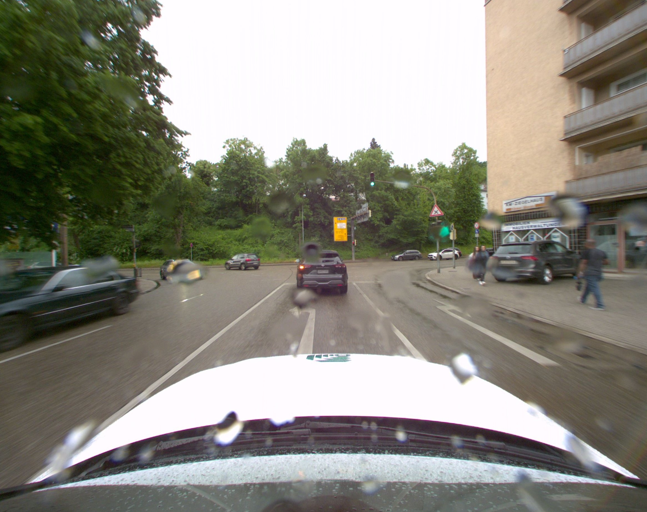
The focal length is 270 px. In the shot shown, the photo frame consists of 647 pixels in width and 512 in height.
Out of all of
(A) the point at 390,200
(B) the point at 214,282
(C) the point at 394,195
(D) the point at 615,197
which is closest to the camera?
(D) the point at 615,197

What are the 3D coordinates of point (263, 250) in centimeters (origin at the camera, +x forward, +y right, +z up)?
(4209, -942, 96)

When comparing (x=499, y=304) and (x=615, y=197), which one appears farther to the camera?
(x=615, y=197)

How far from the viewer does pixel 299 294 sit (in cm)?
883

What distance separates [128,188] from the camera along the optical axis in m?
9.72

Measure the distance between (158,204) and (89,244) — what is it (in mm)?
13205

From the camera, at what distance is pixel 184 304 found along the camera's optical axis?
352 inches

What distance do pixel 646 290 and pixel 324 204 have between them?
44482 mm

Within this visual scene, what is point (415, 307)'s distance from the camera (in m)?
7.39

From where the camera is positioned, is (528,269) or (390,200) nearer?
(528,269)

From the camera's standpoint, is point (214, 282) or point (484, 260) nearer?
point (484, 260)

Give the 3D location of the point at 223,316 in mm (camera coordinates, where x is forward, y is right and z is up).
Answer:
(6730, -2492, -1484)

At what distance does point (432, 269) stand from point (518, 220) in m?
7.95

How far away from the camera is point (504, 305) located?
23.7 ft

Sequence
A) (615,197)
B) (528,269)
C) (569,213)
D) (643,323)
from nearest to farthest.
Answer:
(643,323)
(528,269)
(615,197)
(569,213)

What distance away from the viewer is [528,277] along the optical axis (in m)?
9.88

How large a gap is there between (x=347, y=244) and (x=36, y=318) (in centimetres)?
4244

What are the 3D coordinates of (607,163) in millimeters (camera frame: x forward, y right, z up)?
(10627, 11312, 3629)

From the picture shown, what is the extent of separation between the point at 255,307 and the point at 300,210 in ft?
119

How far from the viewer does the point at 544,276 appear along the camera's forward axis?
32.2 feet

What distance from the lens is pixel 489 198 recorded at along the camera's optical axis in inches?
632

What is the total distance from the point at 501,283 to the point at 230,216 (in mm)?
49615

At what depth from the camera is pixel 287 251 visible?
43012 millimetres
